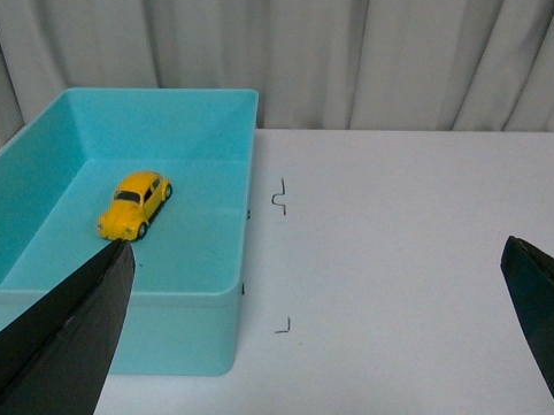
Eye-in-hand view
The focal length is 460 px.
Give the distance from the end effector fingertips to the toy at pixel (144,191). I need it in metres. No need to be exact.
approx 0.39 m
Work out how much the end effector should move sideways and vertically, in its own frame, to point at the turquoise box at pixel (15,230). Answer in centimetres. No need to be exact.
Go 26 cm to the left and 22 cm down.
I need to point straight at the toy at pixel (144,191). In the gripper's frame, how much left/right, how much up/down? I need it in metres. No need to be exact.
Aligning the claw with the toy at pixel (144,191) in gripper coordinates takes 0.14 m to the left and 0.20 m down.
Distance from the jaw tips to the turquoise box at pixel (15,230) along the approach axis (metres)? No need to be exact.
About 0.27 m.
